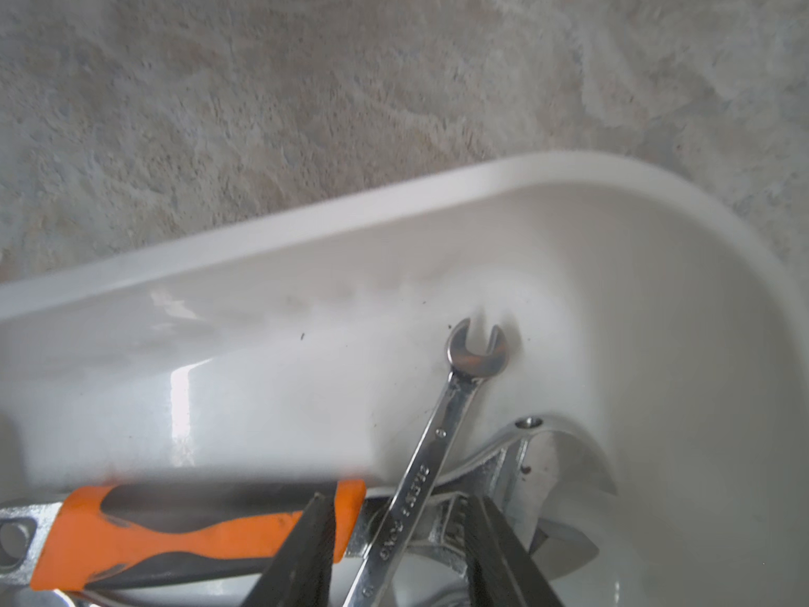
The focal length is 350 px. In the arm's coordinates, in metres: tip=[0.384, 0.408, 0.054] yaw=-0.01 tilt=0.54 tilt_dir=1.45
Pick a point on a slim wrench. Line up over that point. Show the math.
Slim wrench: pixel (434, 441)
Where the gripper would land: (401, 469)
Error right in the picture ≈ 0.012 m
Error up in the picture ≈ 0.008 m
Picture right, in the arm's axes = (cos(yaw), sin(yaw)) = (cos(-0.01), sin(-0.01)) = (1.000, -0.010)
Picture up, in the arm's axes = (-sin(yaw), cos(yaw)) = (0.010, 1.000)
Move = error right × picture right + error up × picture up = 0.012 × (1.000, -0.010) + 0.008 × (0.010, 1.000) = (0.012, 0.008) m
New position = tip + move = (0.384, 0.408) + (0.012, 0.008) = (0.396, 0.416) m
Distance to move = √(0.012² + 0.008²) = 0.014 m
Lined up to begin with (within 0.02 m)? 0.014 < 0.02, so yes
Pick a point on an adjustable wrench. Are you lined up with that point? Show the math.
Adjustable wrench: pixel (195, 538)
Where the gripper would land: (401, 469)
Error right in the picture ≈ -0.061 m
Error up in the picture ≈ -0.014 m
Picture right, in the arm's axes = (cos(yaw), sin(yaw)) = (cos(-0.01), sin(-0.01)) = (1.000, -0.010)
Picture up, in the arm's axes = (-sin(yaw), cos(yaw)) = (0.010, 1.000)
Move = error right × picture right + error up × picture up = -0.061 × (1.000, -0.010) + (-0.014) × (0.010, 1.000) = (-0.061, -0.013) m
New position = tip + move = (0.384, 0.408) + (-0.061, -0.013) = (0.323, 0.395) m
Distance to move = √((-0.061)² + (-0.013)²) = 0.062 m
Lined up (within 0.02 m)? 0.062 ≥ 0.02, so no
